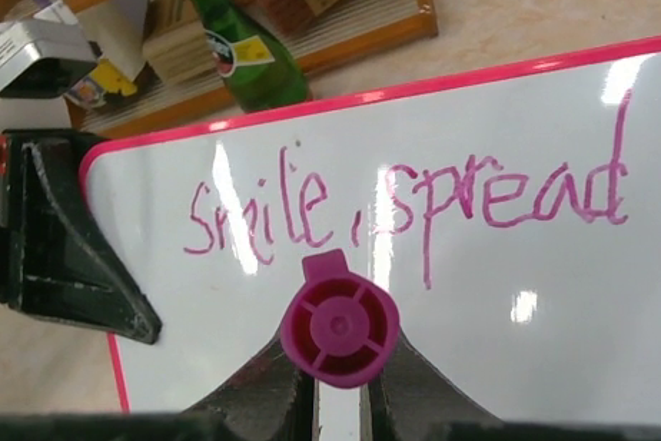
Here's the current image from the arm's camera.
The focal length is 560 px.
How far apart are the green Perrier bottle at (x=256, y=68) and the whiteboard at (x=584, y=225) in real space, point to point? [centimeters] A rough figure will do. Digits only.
35

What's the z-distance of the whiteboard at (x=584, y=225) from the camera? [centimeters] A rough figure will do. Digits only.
22

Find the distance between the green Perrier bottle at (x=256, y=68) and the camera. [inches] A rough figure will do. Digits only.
19

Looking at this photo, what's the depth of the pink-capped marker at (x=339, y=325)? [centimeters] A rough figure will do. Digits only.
9

